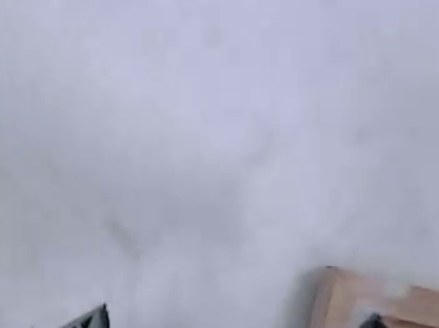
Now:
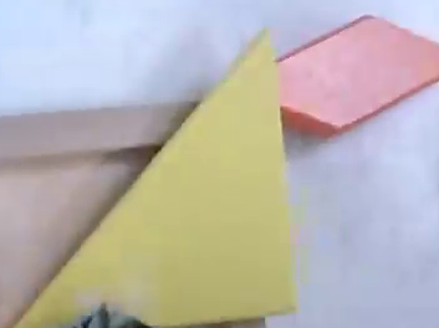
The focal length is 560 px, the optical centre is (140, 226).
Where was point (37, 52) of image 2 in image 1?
out of view
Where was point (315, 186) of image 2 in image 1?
out of view
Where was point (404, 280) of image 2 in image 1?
out of view
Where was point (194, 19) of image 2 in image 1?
out of view
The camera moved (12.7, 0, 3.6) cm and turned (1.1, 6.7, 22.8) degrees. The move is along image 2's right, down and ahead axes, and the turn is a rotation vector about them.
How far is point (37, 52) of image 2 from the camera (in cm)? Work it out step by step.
Same point in image 1: out of view, so can't triangulate
Depth by eye ≈ 14.0 cm
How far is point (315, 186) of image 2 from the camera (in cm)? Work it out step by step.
Same point in image 1: out of view, so can't triangulate
Depth by eye ≈ 15.3 cm
